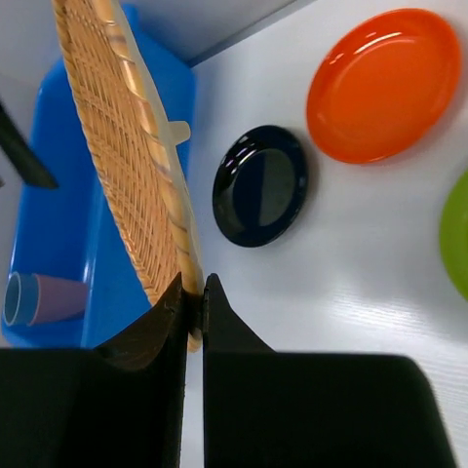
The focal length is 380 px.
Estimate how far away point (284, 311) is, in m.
0.421
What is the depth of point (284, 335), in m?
0.417
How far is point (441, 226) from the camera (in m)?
0.303
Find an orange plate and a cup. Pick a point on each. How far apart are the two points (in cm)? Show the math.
Orange plate: at (385, 83), depth: about 36.7 cm
Cup: at (36, 297), depth: about 61.4 cm
Gap across the image: about 51.6 cm
Depth gap = 61.4 - 36.7 = 24.7 cm
Total distance = sqrt(gap across the image^2 + depth gap^2) = sqrt(51.6^2 + 24.7^2) = 57.2 cm
